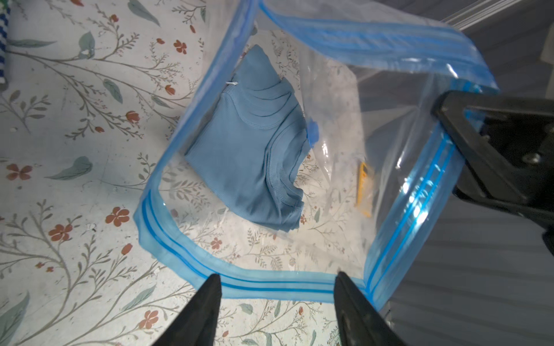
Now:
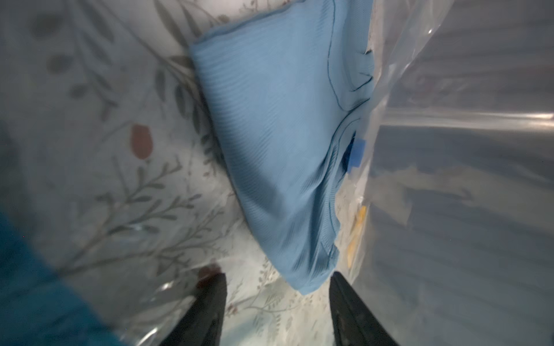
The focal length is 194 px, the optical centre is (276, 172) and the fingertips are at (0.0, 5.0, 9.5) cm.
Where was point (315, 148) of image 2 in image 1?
[253, 161]
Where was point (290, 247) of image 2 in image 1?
[258, 210]
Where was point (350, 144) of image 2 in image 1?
[298, 135]
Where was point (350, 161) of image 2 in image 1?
[309, 141]
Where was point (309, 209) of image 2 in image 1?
[265, 190]
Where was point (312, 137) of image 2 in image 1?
[248, 157]
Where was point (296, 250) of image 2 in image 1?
[263, 210]
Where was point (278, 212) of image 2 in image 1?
[240, 200]
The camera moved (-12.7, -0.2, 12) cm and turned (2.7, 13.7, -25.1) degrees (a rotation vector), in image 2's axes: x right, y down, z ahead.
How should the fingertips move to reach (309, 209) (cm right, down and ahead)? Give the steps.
In image 1: (265, 190)
Lens distortion: small
Without the rotation = (265, 190) rotated by (-2.7, -13.7, 25.1) degrees = (209, 183)
Disparity in x = 209 − 309 = -100 px
Pixels from centre = 209 − 276 = -67 px
Depth = (focal length × move right − pixels from centre × move ahead) / disparity = (194 × (-12.7) − (-67) × 12) / (-100) = (-2463.8 − (-804)) / (-100) = -1659.8 / (-100) = 16.6 cm
Right of the camera ≈ 2.8 cm
Down from the camera ≈ 2.9 cm
From the fingertips = (right, down, depth) − fingertips = (2.8, 2.9, 16.6) − (0.0, 5.0, 9.5) = (2.8, -2.1, 7.1) cm
Between the fingers? no
